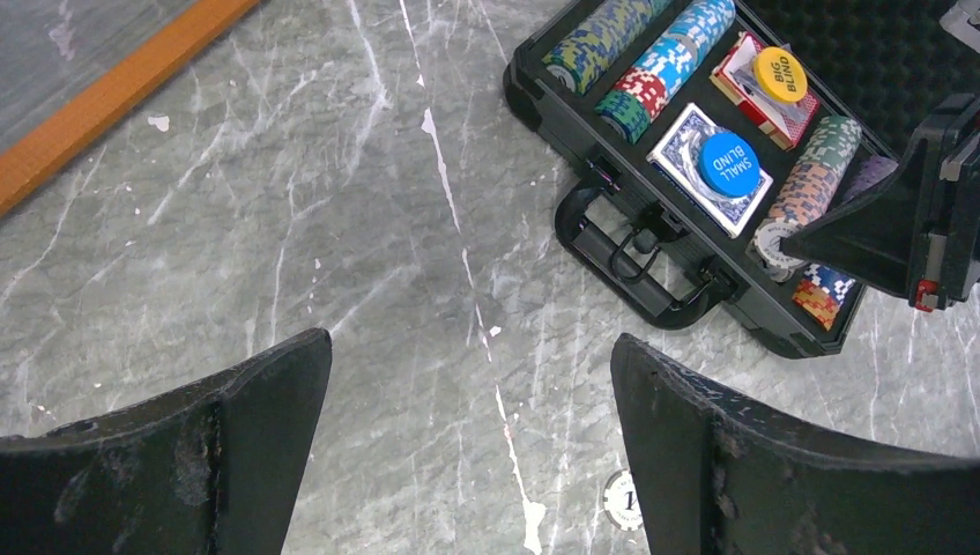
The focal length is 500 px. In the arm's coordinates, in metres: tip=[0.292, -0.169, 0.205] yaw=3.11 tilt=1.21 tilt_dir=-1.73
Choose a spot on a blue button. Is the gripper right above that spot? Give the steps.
Blue button: at (726, 162)
Spot straight below the gripper: (386, 391)
Offset right in the image ≈ 0.219 m
Offset up in the image ≈ 0.161 m
Image right, in the arm's axes = (cos(yaw), sin(yaw)) = (cos(3.11), sin(3.11)) = (-1.000, 0.032)
Image up, in the arm's axes = (-sin(yaw), cos(yaw)) = (-0.032, -1.000)
Move = offset right · image right + offset up · image up = 0.219 · (-1.000, 0.032) + 0.161 · (-0.032, -1.000) = (-0.224, -0.154) m
Goal = tip + move = (0.292, -0.169) + (-0.224, -0.154) = (0.068, -0.323) m
Distance to move = √((-0.224)² + (-0.154)²) = 0.272 m
Lined up (within 0.02 m)? 0.272 ≥ 0.02, so no
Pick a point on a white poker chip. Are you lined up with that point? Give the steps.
White poker chip: at (621, 503)
Spot straight below the gripper: (386, 391)
Offset right in the image ≈ 0.166 m
Offset up in the image ≈ -0.072 m
Image right, in the arm's axes = (cos(yaw), sin(yaw)) = (cos(3.11), sin(3.11)) = (-1.000, 0.032)
Image up, in the arm's axes = (-sin(yaw), cos(yaw)) = (-0.032, -1.000)
Move = offset right · image right + offset up · image up = 0.166 · (-1.000, 0.032) + (-0.072) · (-0.032, -1.000) = (-0.164, 0.077) m
Goal = tip + move = (0.292, -0.169) + (-0.164, 0.077) = (0.128, -0.092) m
Distance to move = √((-0.164)² + 0.077²) = 0.181 m
Lined up (within 0.02 m)? 0.181 ≥ 0.02, so no
